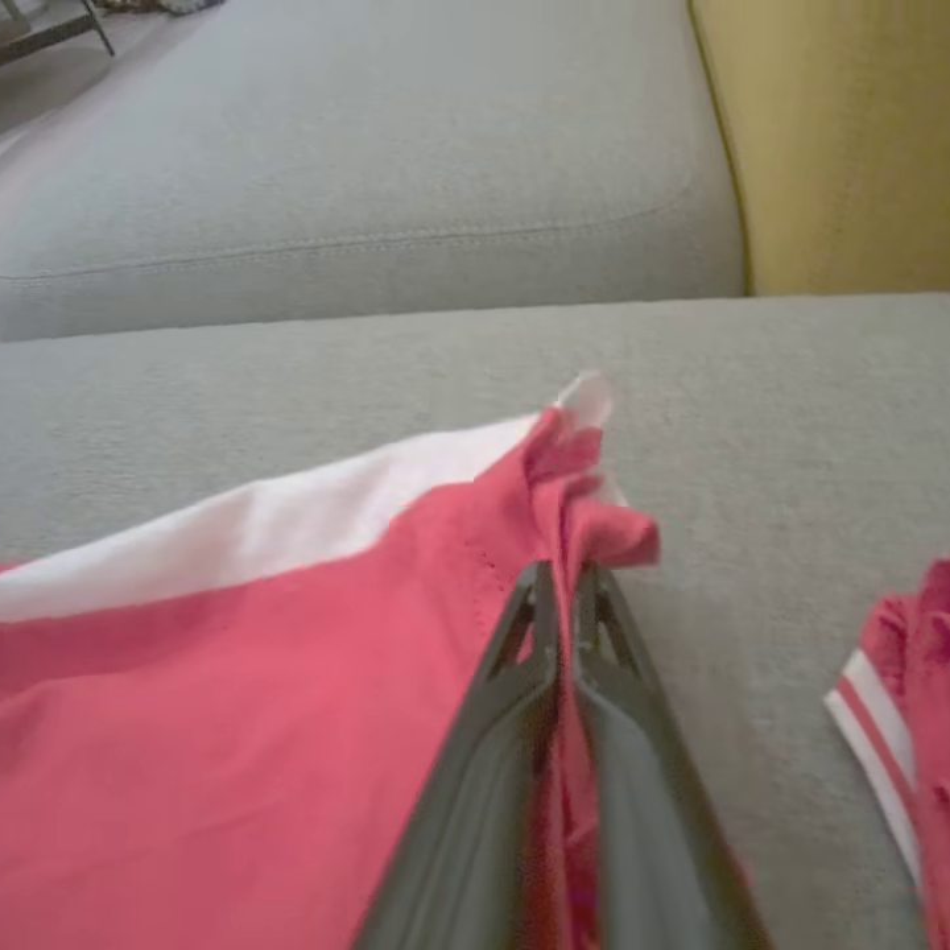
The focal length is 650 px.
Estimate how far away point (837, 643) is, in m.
0.164
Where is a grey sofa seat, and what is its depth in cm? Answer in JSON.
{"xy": [384, 156], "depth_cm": 42.3}
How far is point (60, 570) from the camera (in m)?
0.160
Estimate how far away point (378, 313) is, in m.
0.421
